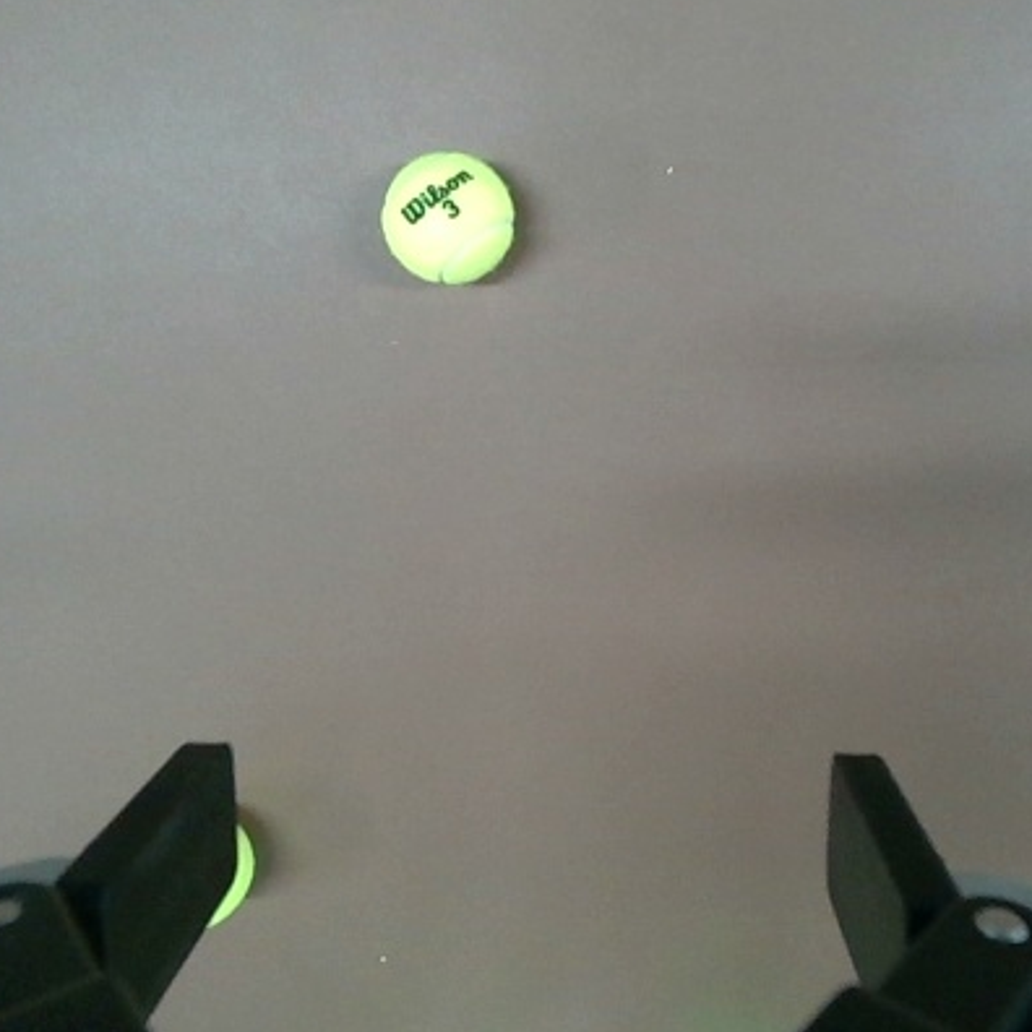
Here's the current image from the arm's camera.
(1) Looking at the picture, what's the actual width of the ball at pixel (446, 220)?
Solution: 6.5 centimeters.
(2) please estimate depth for the ball at pixel (446, 220)
Solution: 50.5 centimeters.
